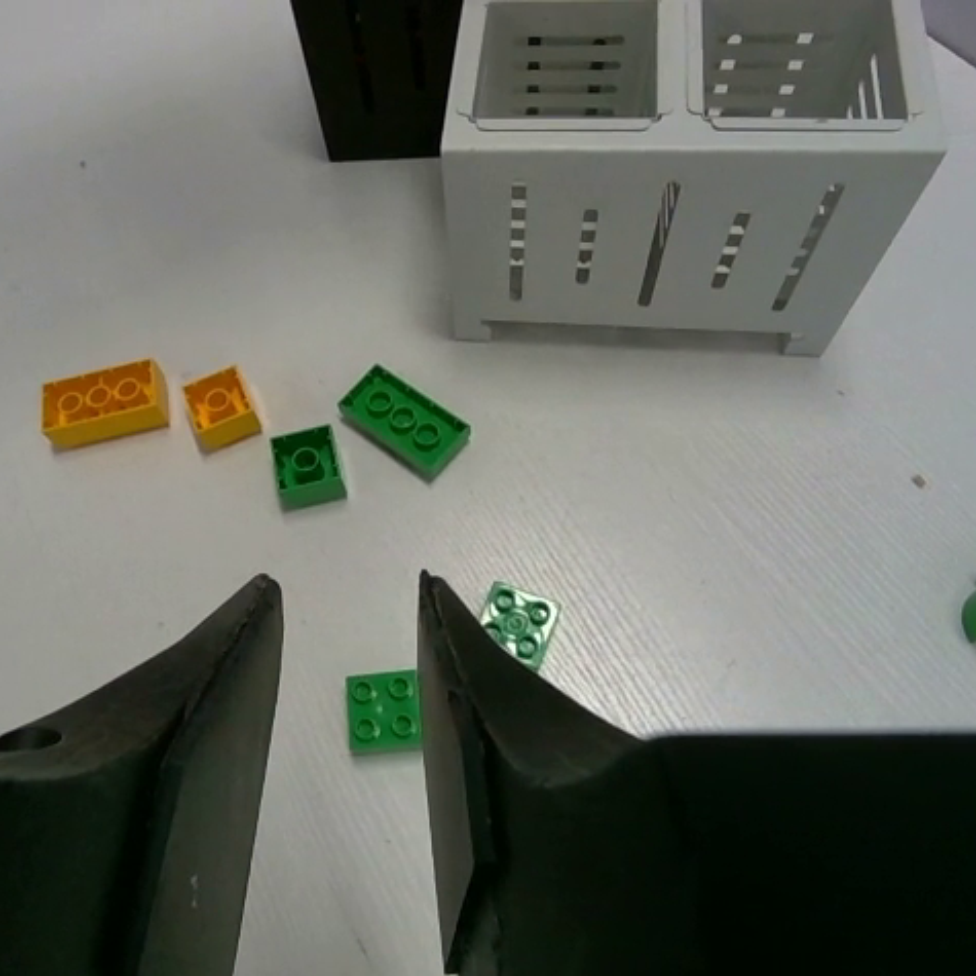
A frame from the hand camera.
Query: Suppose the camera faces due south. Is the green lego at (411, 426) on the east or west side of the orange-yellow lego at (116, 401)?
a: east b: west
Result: b
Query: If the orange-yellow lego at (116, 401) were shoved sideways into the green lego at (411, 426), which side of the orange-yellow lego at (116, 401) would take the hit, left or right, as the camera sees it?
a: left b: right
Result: b
